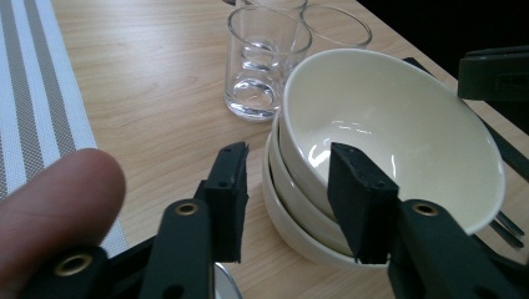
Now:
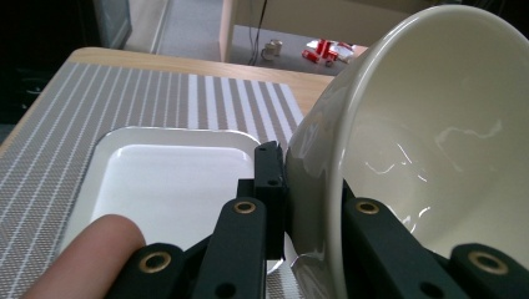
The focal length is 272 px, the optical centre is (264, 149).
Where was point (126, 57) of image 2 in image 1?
out of view
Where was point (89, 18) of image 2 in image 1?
out of view
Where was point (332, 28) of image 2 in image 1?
out of view
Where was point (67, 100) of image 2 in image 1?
out of view
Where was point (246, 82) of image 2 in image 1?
out of view
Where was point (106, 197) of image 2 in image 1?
out of view
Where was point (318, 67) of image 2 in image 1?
out of view
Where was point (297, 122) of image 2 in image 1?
[48, 37]
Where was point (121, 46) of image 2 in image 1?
out of view
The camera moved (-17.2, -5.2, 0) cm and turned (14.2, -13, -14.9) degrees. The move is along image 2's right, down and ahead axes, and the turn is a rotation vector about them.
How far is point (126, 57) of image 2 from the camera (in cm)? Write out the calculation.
In image 1: out of view, so can't triangulate
Depth by eye ≈ 38.3 cm
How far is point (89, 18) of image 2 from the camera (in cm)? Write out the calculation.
In image 1: out of view, so can't triangulate
Depth by eye ≈ 107.3 cm
